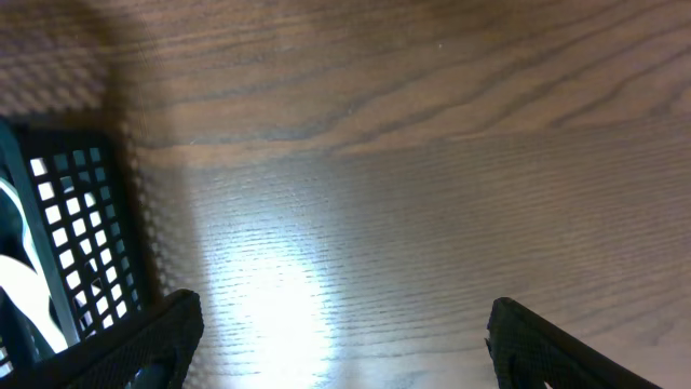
shift to point the gripper at the black basket near (x=58, y=163) = Left by 14.9cm and up by 1.0cm.
estimated depth of the black basket near (x=58, y=163) = 18.1cm.
